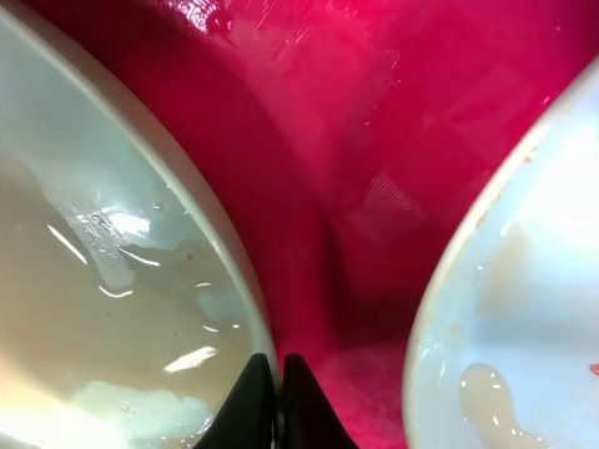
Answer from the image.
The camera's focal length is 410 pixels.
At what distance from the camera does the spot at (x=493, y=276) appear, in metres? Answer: 0.079 m.
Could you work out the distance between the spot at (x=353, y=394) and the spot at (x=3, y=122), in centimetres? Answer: 10.3 cm.
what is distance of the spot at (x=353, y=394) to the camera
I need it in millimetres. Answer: 108 mm.
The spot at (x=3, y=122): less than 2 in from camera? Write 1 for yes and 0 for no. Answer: 0
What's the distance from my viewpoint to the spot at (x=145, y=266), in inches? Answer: 3.5 in.
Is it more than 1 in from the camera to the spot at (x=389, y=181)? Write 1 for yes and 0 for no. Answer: 1
